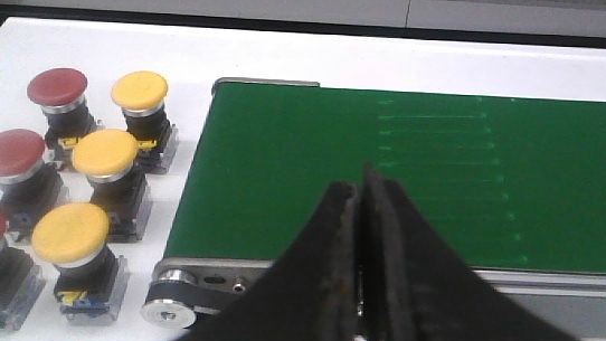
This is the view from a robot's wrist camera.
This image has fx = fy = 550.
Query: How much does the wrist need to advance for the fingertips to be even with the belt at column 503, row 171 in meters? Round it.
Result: 0.23 m.
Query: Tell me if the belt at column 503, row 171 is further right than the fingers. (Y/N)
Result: Y.
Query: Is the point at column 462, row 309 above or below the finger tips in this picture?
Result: Below.
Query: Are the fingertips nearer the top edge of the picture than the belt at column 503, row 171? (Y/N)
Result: N.
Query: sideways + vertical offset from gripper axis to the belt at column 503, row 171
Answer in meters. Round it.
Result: 0.10 m to the right; 0.11 m down.
